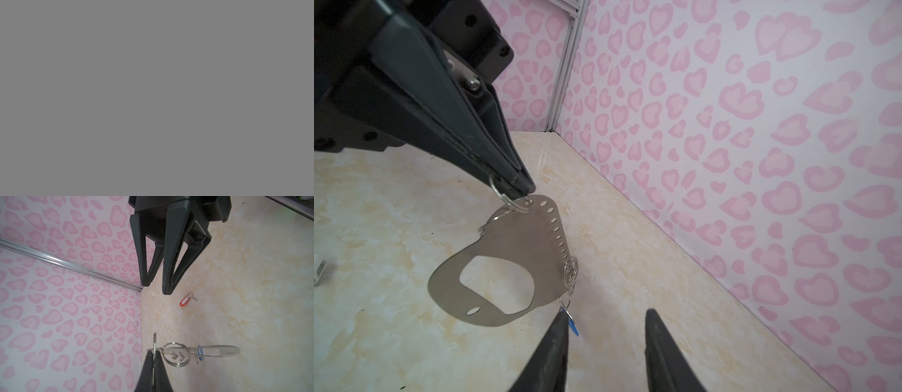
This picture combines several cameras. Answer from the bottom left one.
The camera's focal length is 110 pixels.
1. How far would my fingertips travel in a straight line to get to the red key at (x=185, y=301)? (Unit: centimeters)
It's 35.9 cm.
